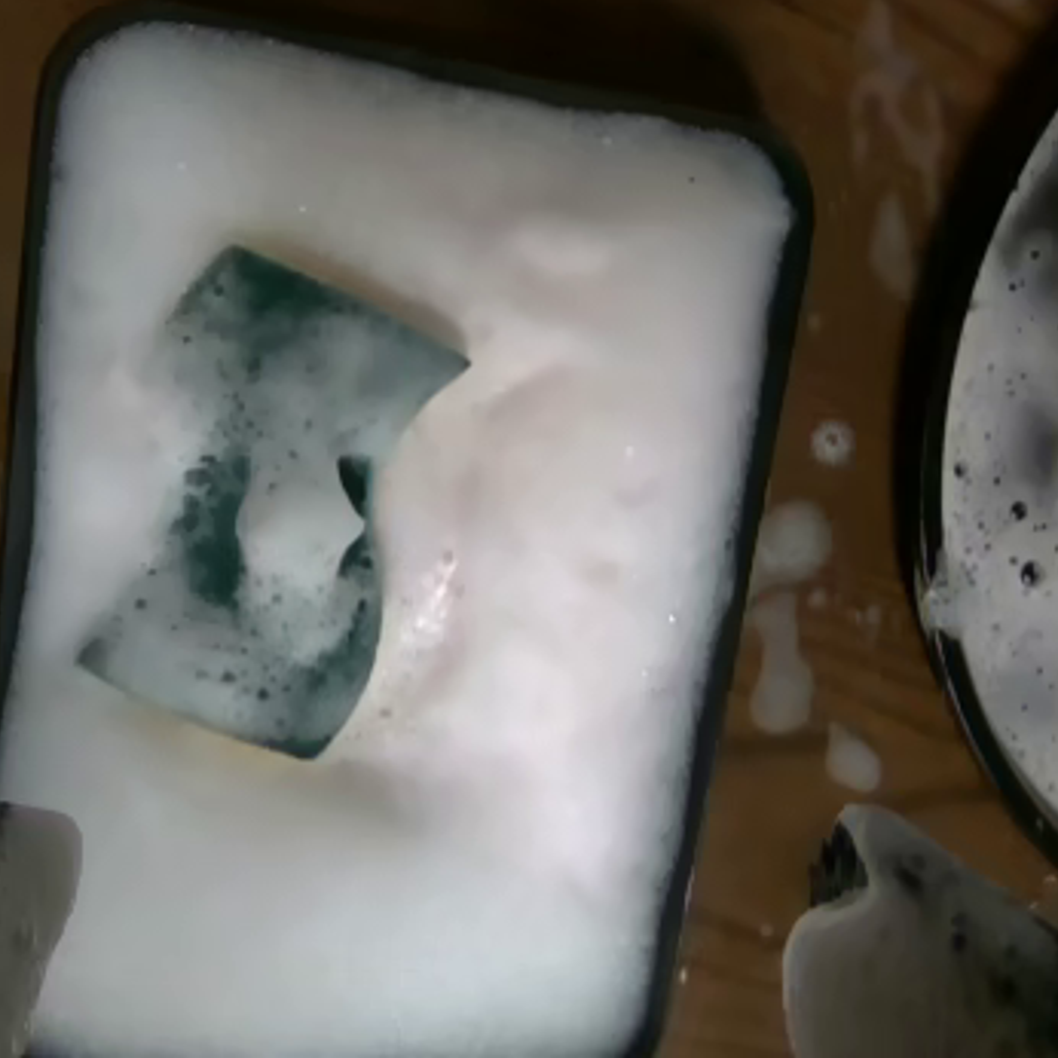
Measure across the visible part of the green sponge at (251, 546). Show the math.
Actual size ≈ 11.2 cm
Endpoints: (197, 720), (332, 288)
Apparent size = √((332 - 197)² + (720 - 288)²) = 453 px
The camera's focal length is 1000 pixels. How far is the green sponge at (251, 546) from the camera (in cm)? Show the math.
Distance = focal length · actual size / apparent size = 1000 · 11.2 / 453 = 24.7 cm
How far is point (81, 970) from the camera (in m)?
0.256
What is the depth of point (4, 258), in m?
0.261
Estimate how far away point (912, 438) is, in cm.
30.0
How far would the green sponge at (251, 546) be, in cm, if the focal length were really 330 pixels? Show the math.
Distance = focal length · actual size / apparent size = 330 · 11.2 / 453 = 8.2 cm
